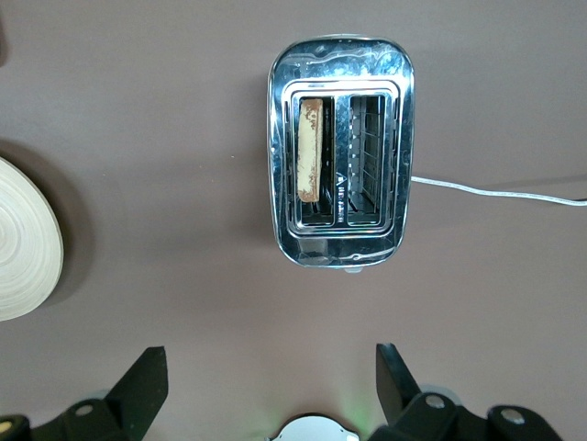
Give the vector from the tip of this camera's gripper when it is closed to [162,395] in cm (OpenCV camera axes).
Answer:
(-4.6, 1.4, -1.4)

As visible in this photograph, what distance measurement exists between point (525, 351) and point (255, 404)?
523 mm

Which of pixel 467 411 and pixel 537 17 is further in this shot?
pixel 537 17

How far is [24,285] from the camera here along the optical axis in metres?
0.59

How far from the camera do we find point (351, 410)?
0.70 meters

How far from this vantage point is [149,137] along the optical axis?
543mm

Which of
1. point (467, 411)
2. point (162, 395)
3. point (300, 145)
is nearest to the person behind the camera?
point (467, 411)

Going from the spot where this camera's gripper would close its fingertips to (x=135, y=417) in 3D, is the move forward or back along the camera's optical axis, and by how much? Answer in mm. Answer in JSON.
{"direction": "back", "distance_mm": 43}

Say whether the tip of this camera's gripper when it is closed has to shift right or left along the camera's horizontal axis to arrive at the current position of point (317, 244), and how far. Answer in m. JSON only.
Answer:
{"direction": "right", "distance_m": 0.036}

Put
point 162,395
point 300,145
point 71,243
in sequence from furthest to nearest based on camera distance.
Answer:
point 71,243
point 300,145
point 162,395

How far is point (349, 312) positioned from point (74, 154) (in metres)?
0.52

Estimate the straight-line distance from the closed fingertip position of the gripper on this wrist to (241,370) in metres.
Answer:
0.56

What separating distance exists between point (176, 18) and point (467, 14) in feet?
1.34

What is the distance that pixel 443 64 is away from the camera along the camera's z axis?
512 mm

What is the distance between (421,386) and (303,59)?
2.061ft

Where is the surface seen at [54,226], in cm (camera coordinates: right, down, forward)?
(-37.6, 0.7, 54.9)

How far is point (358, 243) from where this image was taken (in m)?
0.41

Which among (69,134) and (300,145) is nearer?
(300,145)

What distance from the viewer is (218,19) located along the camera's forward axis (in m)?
0.49

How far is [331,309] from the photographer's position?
0.63 meters

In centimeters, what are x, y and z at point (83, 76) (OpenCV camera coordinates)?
(-31.3, -21.3, 51.7)

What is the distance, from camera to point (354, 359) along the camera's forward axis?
66.4cm

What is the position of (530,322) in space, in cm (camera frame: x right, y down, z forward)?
(42.7, 18.2, 63.9)

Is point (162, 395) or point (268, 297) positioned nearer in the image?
point (162, 395)

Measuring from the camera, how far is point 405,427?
91mm

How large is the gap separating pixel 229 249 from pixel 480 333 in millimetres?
479

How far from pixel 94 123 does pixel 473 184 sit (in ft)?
1.97
